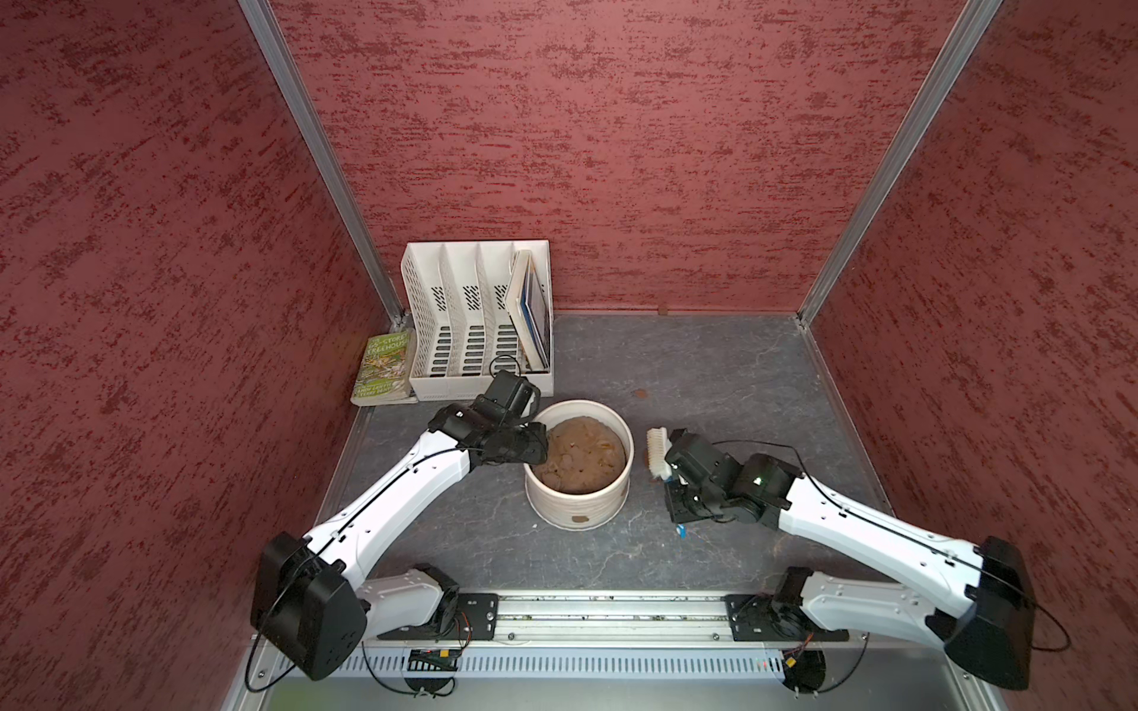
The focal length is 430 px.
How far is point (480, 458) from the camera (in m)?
0.569
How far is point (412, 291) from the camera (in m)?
1.009
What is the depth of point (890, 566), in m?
0.458
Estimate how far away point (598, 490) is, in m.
0.729
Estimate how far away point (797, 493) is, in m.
0.518
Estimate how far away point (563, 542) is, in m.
0.842
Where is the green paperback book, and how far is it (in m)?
(384, 377), 1.037 m
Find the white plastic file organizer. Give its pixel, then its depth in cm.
(461, 333), 117.6 cm
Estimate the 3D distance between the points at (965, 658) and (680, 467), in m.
0.342
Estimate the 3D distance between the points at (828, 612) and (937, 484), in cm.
39.9
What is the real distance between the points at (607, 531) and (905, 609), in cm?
48.3
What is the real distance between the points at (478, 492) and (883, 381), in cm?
92.7
